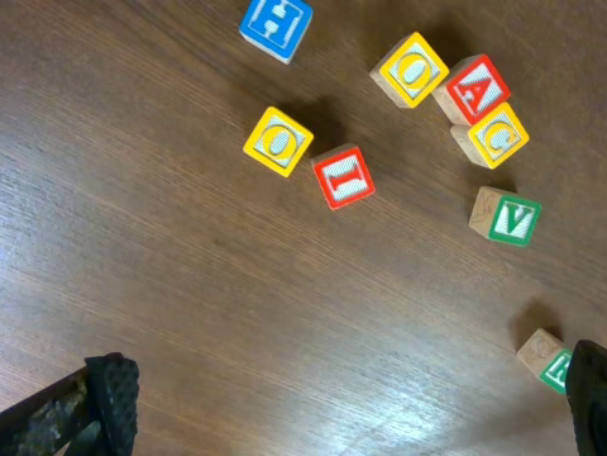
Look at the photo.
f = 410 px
Q1. How much distance separates the camera from point [517, 375]? Measure in inches. Write numbers in words.
A1. Thirteen inches

Q2. Along the viewing direction, how far away is point [414, 274]? Measure in inches. Write numbers in words.
A2. Twelve inches

Q3. From the camera, how far is point [545, 331]? Measure in inches. Write numbers in words.
A3. Twelve inches

Q4. what depth is point [316, 303] at
Measure in inches. Write numbers in words.
A4. Twelve inches

